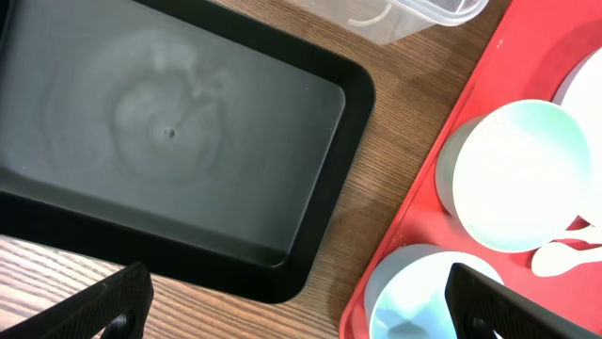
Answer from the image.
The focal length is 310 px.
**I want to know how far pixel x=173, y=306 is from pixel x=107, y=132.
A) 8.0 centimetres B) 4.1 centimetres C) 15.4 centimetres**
C

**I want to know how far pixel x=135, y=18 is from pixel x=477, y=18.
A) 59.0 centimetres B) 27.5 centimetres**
B

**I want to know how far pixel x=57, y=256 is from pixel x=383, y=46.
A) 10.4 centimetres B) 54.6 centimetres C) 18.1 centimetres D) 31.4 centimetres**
D

